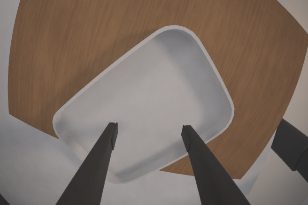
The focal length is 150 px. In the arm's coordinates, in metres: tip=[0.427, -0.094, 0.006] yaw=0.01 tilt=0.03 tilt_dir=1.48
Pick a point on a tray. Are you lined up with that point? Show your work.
Tray: pixel (148, 105)
Where the gripper would land: (148, 113)
Error right in the image ≈ -0.002 m
Error up in the image ≈ 0.010 m
Image right, in the arm's axes = (cos(yaw), sin(yaw)) = (cos(0.01), sin(0.01)) = (1.000, 0.010)
Image up, in the arm's axes = (-sin(yaw), cos(yaw)) = (-0.010, 1.000)
Move = error right × image right + error up × image up = -0.002 × (1.000, 0.010) + 0.010 × (-0.010, 1.000) = (-0.002, 0.010) m
Goal = tip + move = (0.427, -0.094) + (-0.002, 0.010) = (0.425, -0.084) m
Distance to move = √((-0.002)² + 0.010²) = 0.010 m
Lined up (within 0.02 m)? 0.010 < 0.02, so yes
